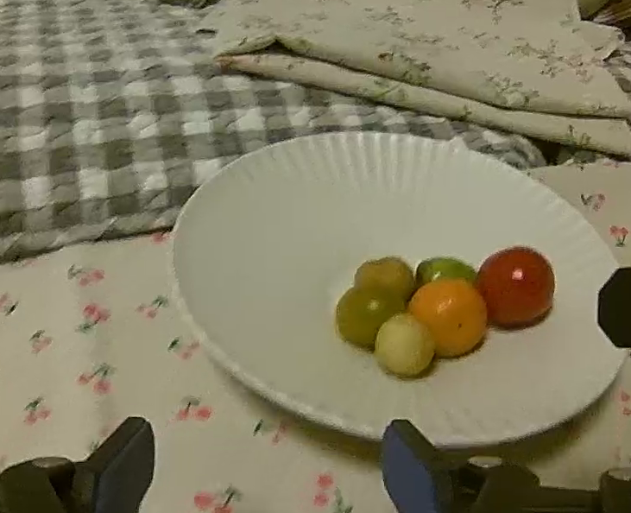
Question: When you look at this photo, can you tell me which of the two, the spot at (393, 158) or the red tomato at (515, 286), is positioned farther away from the camera that took it?
1. the red tomato at (515, 286)
2. the spot at (393, 158)
Answer: 2

Question: When you look at this photo, can you tell me which of the two, the spot at (58, 323) or the spot at (346, 198), is positioned farther away from the camera that took it?
1. the spot at (346, 198)
2. the spot at (58, 323)
Answer: 1

Question: When you look at this photo, can you tell me which of the two, the spot at (563, 47) or the white ribbed plate at (304, 219), is positioned farther away from the camera that took it?
1. the spot at (563, 47)
2. the white ribbed plate at (304, 219)
Answer: 1

